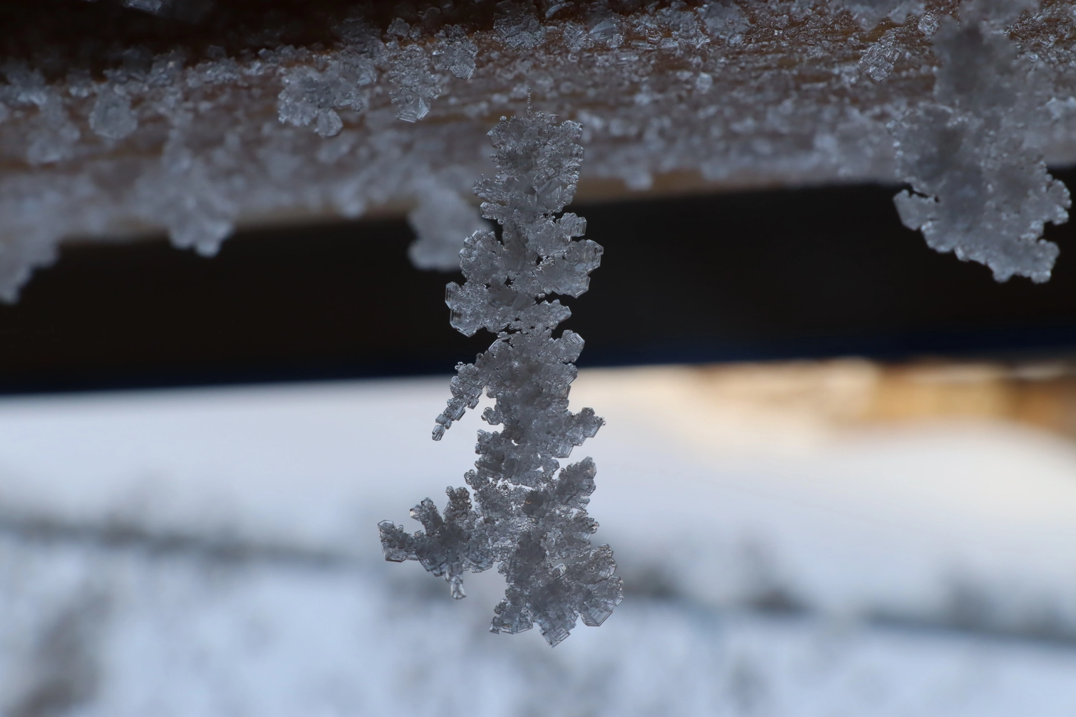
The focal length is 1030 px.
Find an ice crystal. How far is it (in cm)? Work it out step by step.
Position in the image: (526, 401)
Edges: (518, 629), (526, 117)
Apparent size = sqrt((526 - 518)^2 + (629 - 117)^2) = 512 px
True size: about 3.0 cm
Distance from the camera = focal length * true size / apparent size = 1030 * 3.0 / 512 = 6.0 cm
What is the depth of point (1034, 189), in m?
0.057
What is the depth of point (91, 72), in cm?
6.4
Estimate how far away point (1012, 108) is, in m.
0.057
